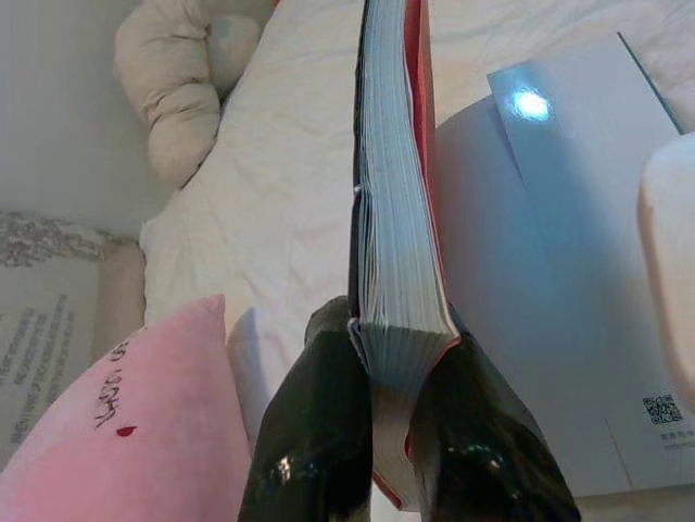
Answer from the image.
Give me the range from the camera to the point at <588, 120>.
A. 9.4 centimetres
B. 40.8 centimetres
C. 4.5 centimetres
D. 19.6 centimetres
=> D. 19.6 centimetres
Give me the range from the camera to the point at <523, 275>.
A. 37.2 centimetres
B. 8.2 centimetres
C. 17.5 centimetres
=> C. 17.5 centimetres
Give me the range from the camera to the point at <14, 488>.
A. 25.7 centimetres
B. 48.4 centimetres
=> A. 25.7 centimetres
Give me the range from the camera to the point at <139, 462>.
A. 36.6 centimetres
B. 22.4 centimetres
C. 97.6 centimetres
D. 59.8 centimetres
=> B. 22.4 centimetres
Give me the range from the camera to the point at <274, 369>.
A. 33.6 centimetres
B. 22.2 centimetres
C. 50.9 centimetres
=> A. 33.6 centimetres
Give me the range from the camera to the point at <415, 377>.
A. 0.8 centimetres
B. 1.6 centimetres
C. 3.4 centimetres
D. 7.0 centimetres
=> D. 7.0 centimetres
